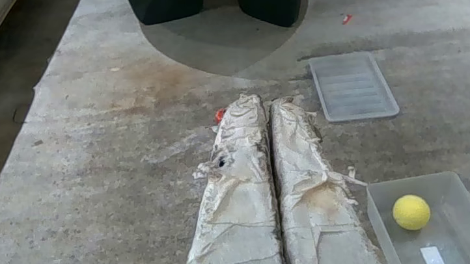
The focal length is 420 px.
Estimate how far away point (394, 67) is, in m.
1.205
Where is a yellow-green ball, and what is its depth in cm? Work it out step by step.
Pixel: (412, 211)
Opposite edges: (403, 228), (419, 197)
Span in the image = √((419 − 403)² + (228 − 197)²) = 35 px
True span ≈ 6.7 cm
Depth = focal length × true span / span in the image = 420 × 6.7 / 35 = 80.4 cm
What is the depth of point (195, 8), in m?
1.535
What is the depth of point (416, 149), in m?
0.974
